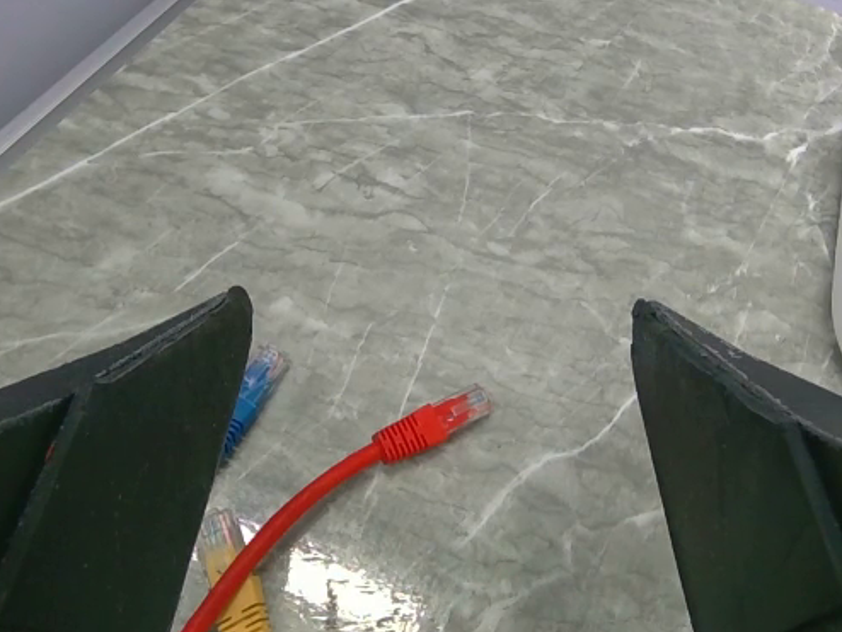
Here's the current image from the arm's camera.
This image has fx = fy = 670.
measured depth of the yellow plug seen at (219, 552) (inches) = 8
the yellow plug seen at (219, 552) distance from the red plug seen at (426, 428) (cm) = 7
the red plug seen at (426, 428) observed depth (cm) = 22
